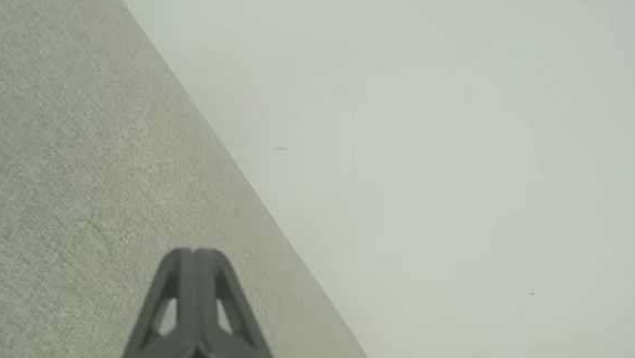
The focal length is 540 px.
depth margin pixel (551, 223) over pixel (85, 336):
598 millimeters
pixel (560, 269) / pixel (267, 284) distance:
565 millimeters
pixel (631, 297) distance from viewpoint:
870 millimeters
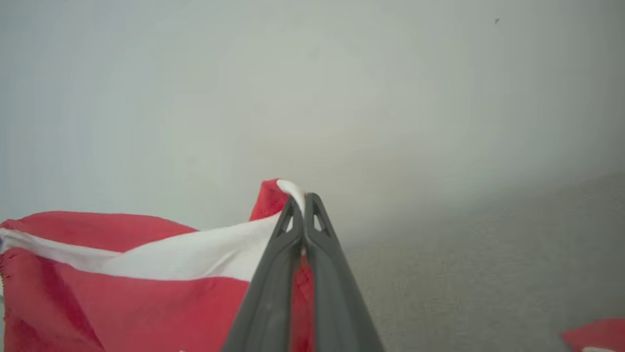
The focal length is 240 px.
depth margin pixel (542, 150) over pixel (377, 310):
109 millimeters
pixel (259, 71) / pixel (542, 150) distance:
508 millimeters
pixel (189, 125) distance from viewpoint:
460 millimeters
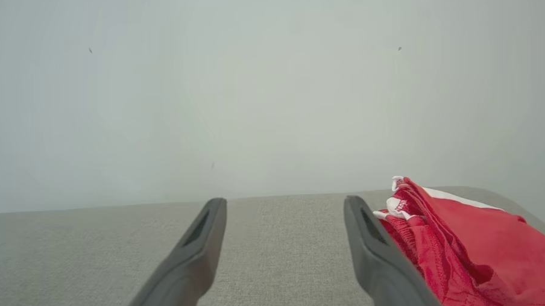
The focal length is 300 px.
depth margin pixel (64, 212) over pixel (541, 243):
251 millimeters
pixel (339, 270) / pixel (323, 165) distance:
364 millimeters
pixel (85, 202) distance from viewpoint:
697 millimeters
